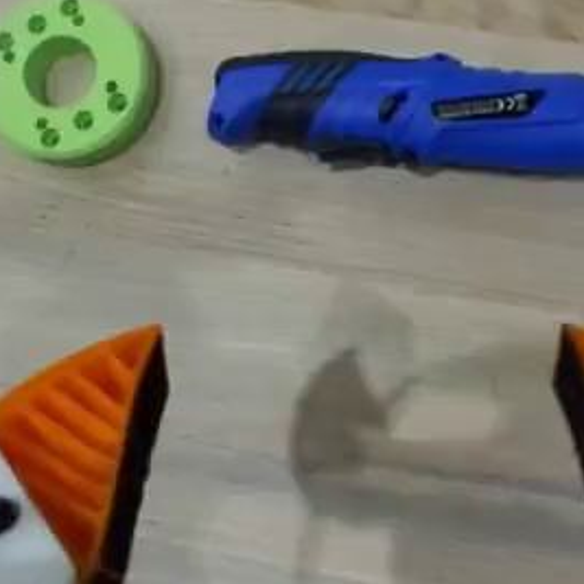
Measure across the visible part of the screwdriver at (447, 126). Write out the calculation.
Physical span ≈ 5.2 cm
Endpoints: (446, 170), (451, 56)
Span in the image = √((451 - 446)² + (170 - 56)²) = 114 px
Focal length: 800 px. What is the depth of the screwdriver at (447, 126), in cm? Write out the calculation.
Depth = focal length · physical span / span in the image = 800 · 5.2 / 114 = 36.5 cm
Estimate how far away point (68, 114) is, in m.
0.40
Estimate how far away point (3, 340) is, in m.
0.41
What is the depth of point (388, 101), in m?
0.37
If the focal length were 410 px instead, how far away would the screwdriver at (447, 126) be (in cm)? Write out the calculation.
Depth = focal length · physical span / span in the image = 410 · 5.2 / 114 = 18.7 cm
